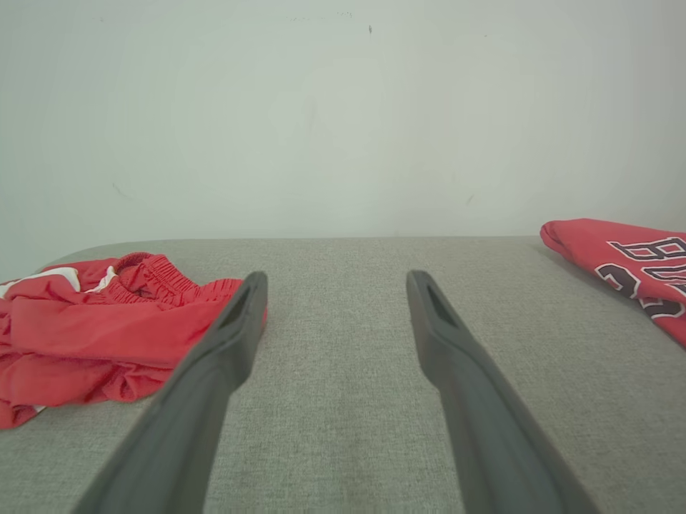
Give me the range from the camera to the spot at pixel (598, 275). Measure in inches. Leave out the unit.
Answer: 13.0
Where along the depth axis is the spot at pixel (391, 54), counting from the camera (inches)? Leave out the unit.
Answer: 20.3
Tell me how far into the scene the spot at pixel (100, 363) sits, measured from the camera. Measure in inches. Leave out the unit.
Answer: 8.4
